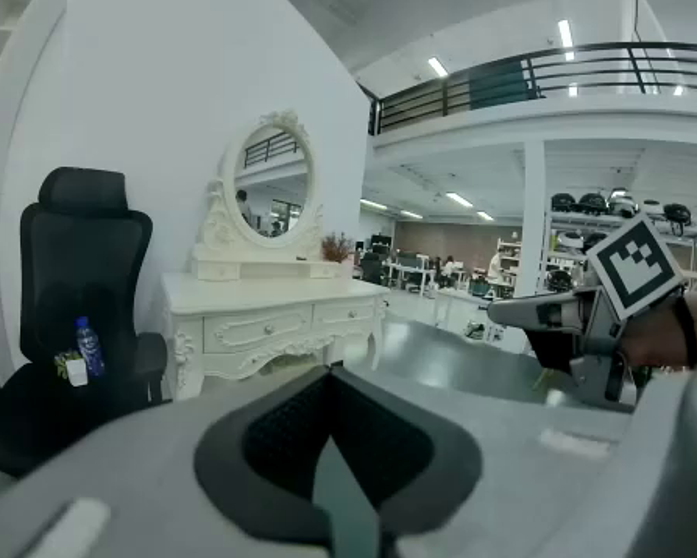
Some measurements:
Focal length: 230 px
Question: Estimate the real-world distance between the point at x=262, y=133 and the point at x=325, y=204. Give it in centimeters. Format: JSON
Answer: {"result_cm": 54.2}

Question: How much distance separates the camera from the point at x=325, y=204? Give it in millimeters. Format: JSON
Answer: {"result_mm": 1342}

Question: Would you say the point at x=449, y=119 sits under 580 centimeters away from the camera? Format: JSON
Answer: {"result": true}

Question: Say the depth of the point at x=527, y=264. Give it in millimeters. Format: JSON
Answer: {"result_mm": 2288}

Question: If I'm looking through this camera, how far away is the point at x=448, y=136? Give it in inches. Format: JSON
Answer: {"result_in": 104.1}

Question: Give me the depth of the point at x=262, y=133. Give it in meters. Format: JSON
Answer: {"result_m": 0.949}

